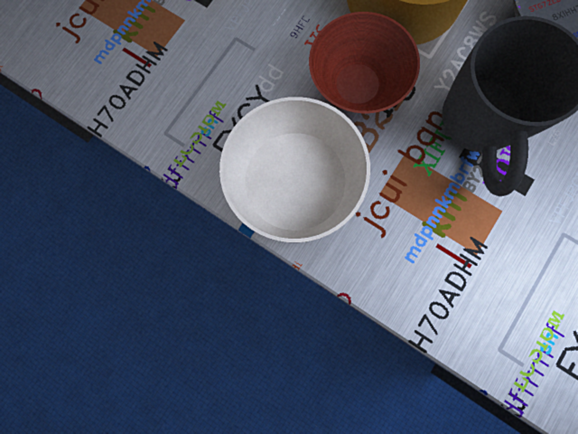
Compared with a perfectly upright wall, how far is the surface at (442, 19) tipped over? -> 0°
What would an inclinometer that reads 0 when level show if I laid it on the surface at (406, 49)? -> 58°
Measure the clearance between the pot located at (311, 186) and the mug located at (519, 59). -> 7.1 cm
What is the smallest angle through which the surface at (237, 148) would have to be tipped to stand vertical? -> 16°
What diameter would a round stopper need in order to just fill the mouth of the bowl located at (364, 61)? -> 7.7 cm
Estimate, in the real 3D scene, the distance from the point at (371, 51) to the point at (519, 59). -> 10.6 cm
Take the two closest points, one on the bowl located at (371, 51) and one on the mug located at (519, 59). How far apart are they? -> 2.6 cm
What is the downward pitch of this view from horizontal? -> 80°
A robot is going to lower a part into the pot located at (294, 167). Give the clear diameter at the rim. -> 9.7 cm
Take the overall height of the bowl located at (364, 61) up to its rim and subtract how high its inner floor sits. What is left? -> 3.2 cm
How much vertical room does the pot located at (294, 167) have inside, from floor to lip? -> 3.5 cm
